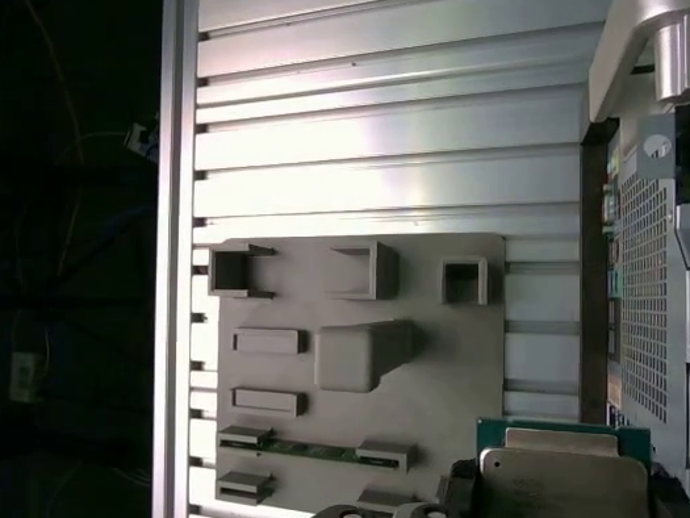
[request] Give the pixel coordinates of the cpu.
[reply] (564, 502)
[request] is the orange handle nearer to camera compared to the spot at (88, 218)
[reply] I don't see any orange handle in this image.
